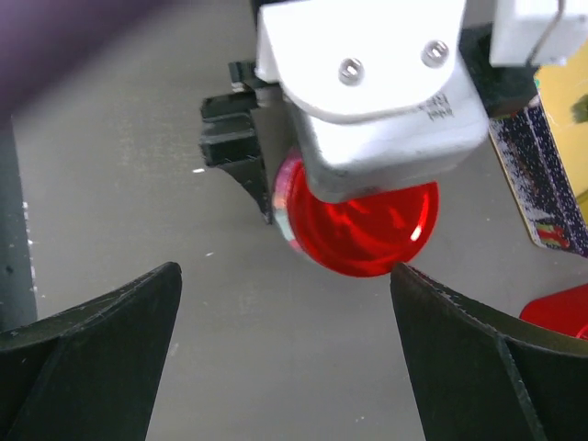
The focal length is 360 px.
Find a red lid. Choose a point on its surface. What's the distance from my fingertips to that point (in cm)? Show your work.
Where the fingertips would meet: at (284, 272), depth ≈ 14.9 cm
Red lid: at (360, 236), depth ≈ 15.3 cm
Ahead = object depth - fingertip depth = 15.3 - 14.9 = 0.4 cm
Right of the fingertips ≈ 3.2 cm
Down from the fingertips ≈ -1.5 cm
Straight-line distance = sqrt(ahead^2 + right^2 + down^2) = sqrt(0.4^2 + 3.2^2 + (-1.5)^2) = 3.6 cm
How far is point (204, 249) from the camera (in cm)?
26.6
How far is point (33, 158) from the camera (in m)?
0.242
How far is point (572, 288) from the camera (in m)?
0.319
